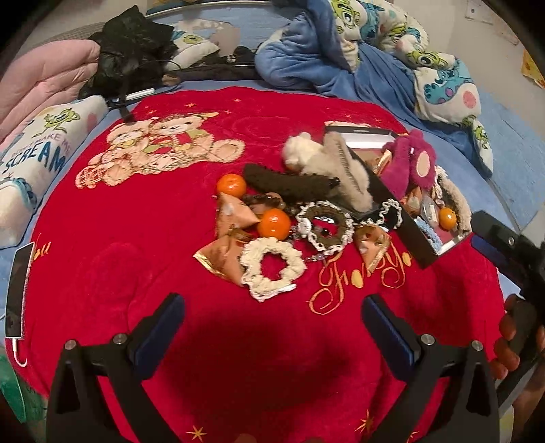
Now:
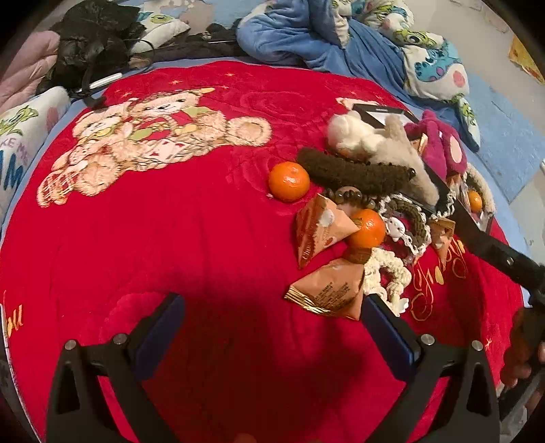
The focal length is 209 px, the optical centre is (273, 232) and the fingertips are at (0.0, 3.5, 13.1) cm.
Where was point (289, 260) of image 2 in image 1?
[209, 237]
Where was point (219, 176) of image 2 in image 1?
[189, 182]
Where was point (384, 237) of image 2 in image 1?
[288, 231]
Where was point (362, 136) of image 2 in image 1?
[301, 153]
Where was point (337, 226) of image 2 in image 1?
[237, 215]
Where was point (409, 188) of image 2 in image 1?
[340, 196]
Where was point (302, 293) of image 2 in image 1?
[204, 256]
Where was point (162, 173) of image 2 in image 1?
[156, 177]
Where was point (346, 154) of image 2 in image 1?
[290, 169]
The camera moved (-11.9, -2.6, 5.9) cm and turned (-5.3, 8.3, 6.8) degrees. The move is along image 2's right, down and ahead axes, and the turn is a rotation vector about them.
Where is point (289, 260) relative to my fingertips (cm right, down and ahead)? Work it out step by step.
Match in image 1: (209, 237)
Lens distortion: small
With the camera's turn undone = (209, 237) rotated by (5.3, -8.3, -6.8) degrees = (174, 227)
Shift in x = 174 − 289 = -115 px
Pixels from centre = 174 − 273 = -99 px
Depth = (focal length × move right − pixels from centre × move ahead) / shift = (209 × (-11.9) − (-99) × 5.9) / (-115) = (-2487.1 − (-584.1)) / (-115) = -1903 / (-115) = 16.5 cm
Right of the camera = (x − centre x) × depth / focal length = (289 − 273) × 16.5 / 209 = 1.3 cm
Down from the camera = (y − centre y) × depth / focal length = (260 − 232) × 16.5 / 209 = 2.2 cm
Offset = (right, down, depth) − fingertips = (1.3, 2.2, 16.5) − (0.0, 3.5, 13.1) = (1.3, -1.3, 3.4) cm
Would the fingertips close on that exact spot? no
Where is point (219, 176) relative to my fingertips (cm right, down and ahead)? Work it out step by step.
Match in image 1: (189, 182)
Lens distortion: too large to triangulate
Depth ≈ 19.5 cm
Right of the camera ≈ -5.3 cm
Down from the camera ≈ -5.5 cm
Offset = (right, down, depth) − fingertips = (-5.3, -5.5, 19.5) − (0.0, 3.5, 13.1) = (-5.3, -9.0, 6.4) cm
Would the fingertips close on that exact spot? no
